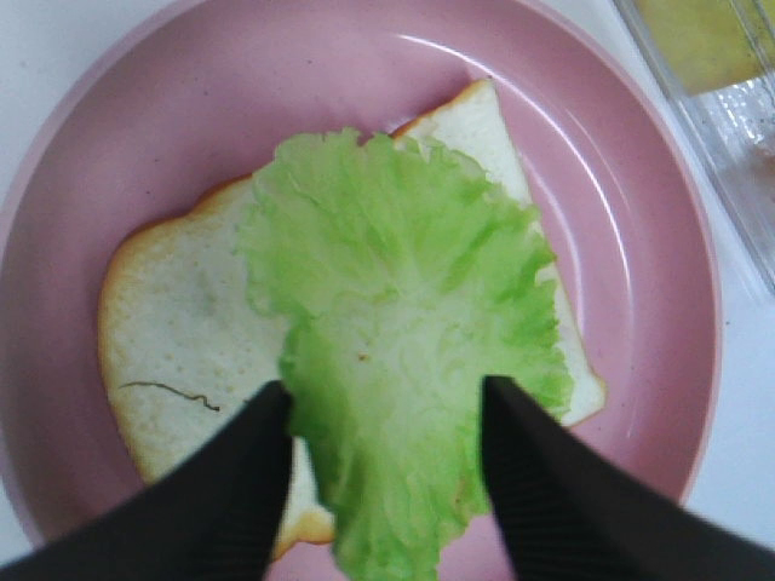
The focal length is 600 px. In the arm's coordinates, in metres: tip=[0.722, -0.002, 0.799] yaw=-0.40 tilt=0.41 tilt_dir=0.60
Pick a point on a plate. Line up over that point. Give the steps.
Plate: pixel (189, 103)
Going straight down, the gripper lands at: (333, 361)
Gap right in the image ≈ -0.042 m
Gap up in the image ≈ 0.074 m
Image right, in the arm's axes = (cos(yaw), sin(yaw)) = (cos(-0.40), sin(-0.40)) = (0.921, -0.389)
Image up, in the arm's axes = (-sin(yaw), cos(yaw)) = (0.389, 0.921)
Move = gap right × image right + gap up × image up = -0.042 × (0.921, -0.389) + 0.074 × (0.389, 0.921) = (-0.010, 0.084) m
Goal = tip + move = (0.722, -0.002) + (-0.010, 0.084) = (0.712, 0.082) m
Length of the move = √((-0.010)² + 0.084²) = 0.085 m
Lined up before moving (within 0.02 m)? 0.085 ≥ 0.02, so no
